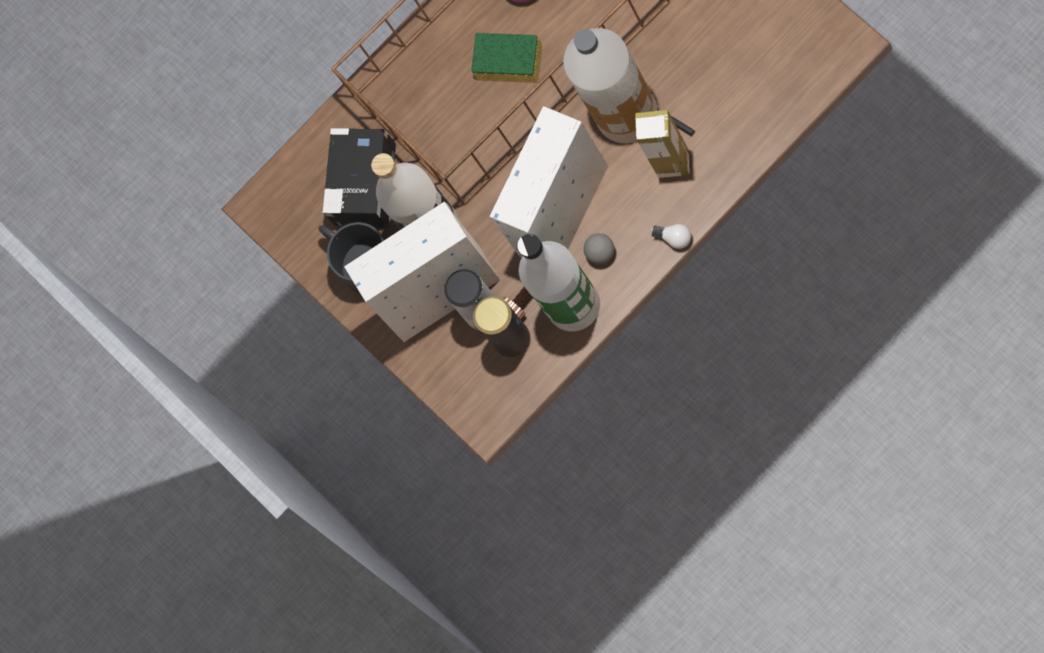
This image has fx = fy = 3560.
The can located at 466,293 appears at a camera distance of 4.8 m.
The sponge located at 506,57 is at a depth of 5.0 m.
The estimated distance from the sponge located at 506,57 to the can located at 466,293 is 0.4 m.
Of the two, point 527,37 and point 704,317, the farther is point 704,317.
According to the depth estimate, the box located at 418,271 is 4.8 m from the camera.
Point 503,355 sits 4.9 m from the camera.
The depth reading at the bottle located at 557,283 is 4.7 m.
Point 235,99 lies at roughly 6.0 m from the camera.
